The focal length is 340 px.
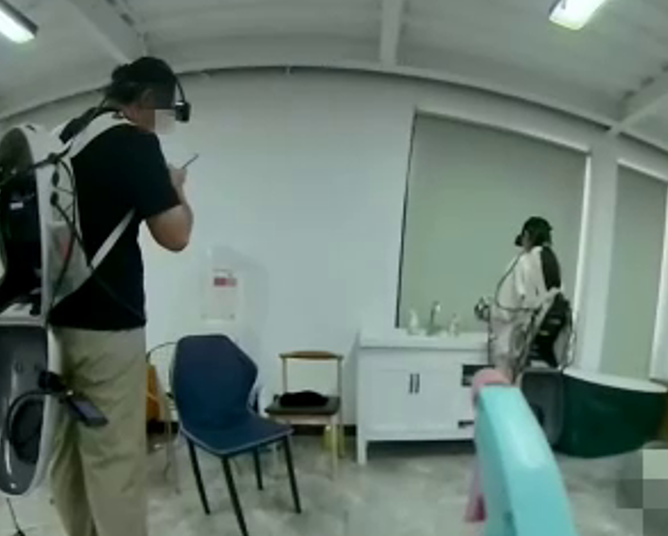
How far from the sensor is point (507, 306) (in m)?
1.67

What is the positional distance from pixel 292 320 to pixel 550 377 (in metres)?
1.75

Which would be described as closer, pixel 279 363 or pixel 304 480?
pixel 304 480

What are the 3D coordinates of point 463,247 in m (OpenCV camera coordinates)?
(0.943, -0.187, 2.544)

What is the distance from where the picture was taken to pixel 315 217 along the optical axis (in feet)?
8.62

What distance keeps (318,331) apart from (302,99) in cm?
169.9

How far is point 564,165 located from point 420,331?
1.89 meters

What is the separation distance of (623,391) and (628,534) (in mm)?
1141

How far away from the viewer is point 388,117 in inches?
105.25

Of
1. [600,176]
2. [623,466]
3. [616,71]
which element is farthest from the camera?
[600,176]

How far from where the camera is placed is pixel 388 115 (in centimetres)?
267.5

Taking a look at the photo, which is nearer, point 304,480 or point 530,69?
point 304,480

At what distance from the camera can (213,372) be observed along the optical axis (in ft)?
5.52

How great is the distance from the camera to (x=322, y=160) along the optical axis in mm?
2672

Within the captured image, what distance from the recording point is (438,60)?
239.8 centimetres

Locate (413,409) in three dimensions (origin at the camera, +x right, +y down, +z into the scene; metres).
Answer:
(0.425, 0.808, 1.875)

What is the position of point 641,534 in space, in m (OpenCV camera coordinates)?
(1.237, 1.110, 0.759)

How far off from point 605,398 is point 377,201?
6.946 feet

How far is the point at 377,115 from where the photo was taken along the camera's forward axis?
8.799ft

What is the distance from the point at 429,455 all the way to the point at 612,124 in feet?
9.63

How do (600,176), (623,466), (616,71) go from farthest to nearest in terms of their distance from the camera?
(600,176)
(616,71)
(623,466)

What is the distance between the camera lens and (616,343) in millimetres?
2262
